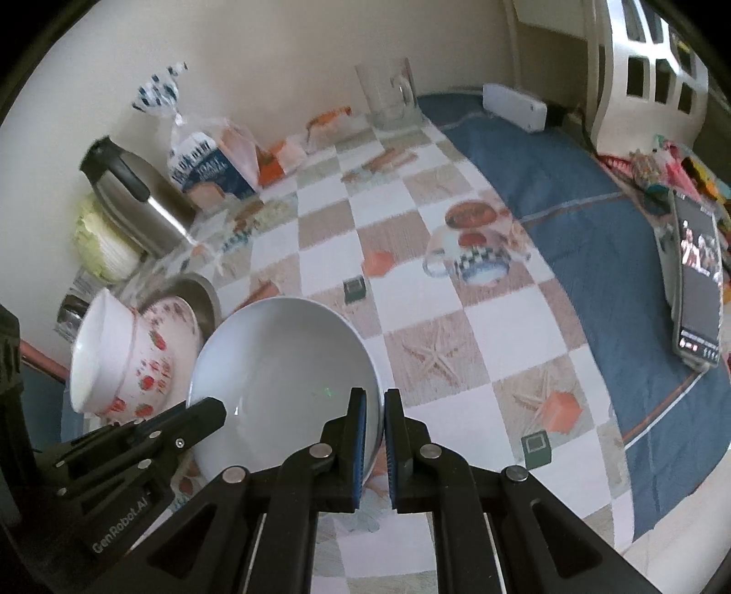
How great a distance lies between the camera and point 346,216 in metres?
0.294

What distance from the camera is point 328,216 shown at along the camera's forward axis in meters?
0.303

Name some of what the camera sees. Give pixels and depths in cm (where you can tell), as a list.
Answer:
- blue cloth (572,218): 21.2 cm
- clear glass pitcher (388,95)
- phone (697,279)
- white box (514,107): 28.0 cm

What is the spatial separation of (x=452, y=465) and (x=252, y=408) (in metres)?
0.126

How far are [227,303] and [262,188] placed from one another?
0.211 meters

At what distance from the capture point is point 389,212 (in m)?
0.277

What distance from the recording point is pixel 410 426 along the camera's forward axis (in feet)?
0.317

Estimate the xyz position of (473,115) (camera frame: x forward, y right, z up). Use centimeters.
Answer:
(32.5, 15.9, 31.9)

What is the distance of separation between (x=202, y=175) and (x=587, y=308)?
505 mm

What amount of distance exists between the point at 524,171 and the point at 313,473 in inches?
13.47

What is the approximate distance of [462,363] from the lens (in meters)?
0.193

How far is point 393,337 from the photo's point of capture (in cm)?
21.8

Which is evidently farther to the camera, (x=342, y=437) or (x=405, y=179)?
(x=405, y=179)

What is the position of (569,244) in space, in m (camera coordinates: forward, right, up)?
(0.203, 0.182, 0.071)

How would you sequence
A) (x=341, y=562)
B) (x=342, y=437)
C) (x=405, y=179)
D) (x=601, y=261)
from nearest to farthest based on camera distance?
(x=342, y=437)
(x=341, y=562)
(x=601, y=261)
(x=405, y=179)

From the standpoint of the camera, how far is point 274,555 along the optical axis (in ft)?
0.130

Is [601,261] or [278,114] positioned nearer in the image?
[601,261]

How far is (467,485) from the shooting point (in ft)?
0.202
